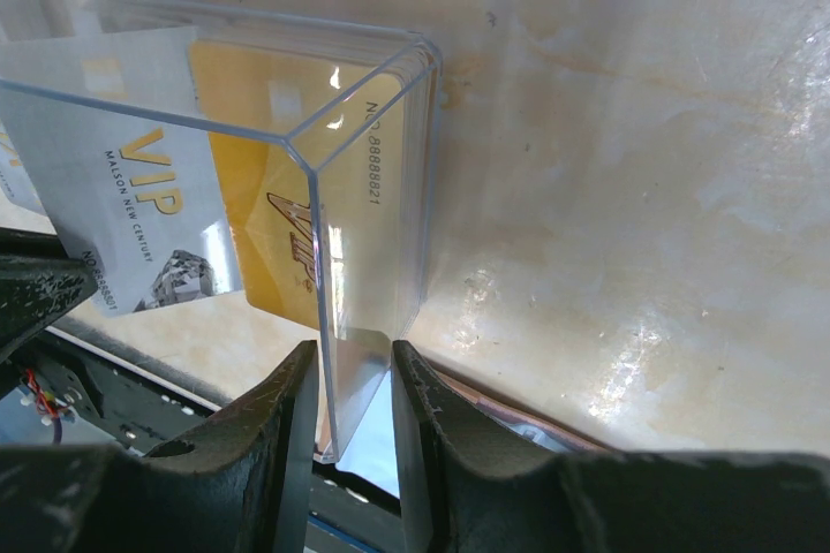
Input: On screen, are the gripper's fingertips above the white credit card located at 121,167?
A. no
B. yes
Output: A
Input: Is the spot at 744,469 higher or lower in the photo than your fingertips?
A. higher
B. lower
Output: B
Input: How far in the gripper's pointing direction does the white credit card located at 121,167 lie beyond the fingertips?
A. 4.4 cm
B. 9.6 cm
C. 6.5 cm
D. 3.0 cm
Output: D
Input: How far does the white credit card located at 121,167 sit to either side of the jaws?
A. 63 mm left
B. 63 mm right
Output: A
